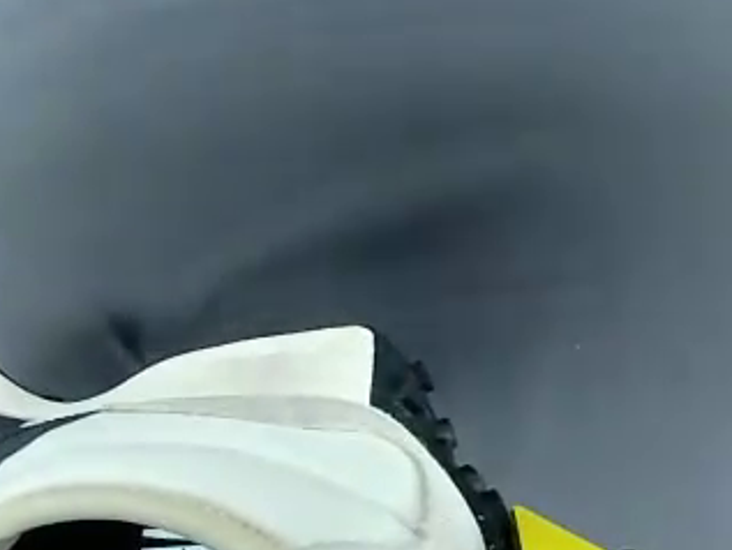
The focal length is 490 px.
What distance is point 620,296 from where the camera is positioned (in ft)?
0.766

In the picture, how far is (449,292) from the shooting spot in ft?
0.796

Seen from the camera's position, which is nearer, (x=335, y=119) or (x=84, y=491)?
(x=84, y=491)

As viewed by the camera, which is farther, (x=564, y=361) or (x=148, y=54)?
(x=148, y=54)

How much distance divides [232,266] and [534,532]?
0.205 metres

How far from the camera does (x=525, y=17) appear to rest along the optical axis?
0.247 meters

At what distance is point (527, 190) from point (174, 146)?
20.0 centimetres

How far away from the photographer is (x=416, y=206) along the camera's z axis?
0.247 meters

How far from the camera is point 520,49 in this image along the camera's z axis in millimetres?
246

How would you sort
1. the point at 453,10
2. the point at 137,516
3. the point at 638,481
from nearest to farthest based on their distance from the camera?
1. the point at 137,516
2. the point at 638,481
3. the point at 453,10

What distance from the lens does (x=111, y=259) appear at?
0.264m

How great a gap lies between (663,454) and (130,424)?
0.876 ft

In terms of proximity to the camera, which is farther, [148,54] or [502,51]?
[148,54]

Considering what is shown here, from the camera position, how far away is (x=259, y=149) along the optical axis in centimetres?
25.7

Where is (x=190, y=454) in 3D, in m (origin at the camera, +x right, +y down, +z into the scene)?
(-0.032, 0.030, 0.078)

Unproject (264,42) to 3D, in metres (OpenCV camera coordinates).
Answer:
(-0.065, -0.135, 0.261)

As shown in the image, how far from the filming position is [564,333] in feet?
0.773

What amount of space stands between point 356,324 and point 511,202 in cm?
10.1

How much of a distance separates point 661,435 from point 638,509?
47mm

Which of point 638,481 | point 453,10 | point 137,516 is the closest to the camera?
point 137,516

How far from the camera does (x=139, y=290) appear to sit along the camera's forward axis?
26.1cm

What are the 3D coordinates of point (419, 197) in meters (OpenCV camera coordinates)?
(0.026, -0.040, 0.247)

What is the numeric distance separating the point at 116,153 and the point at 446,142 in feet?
0.650
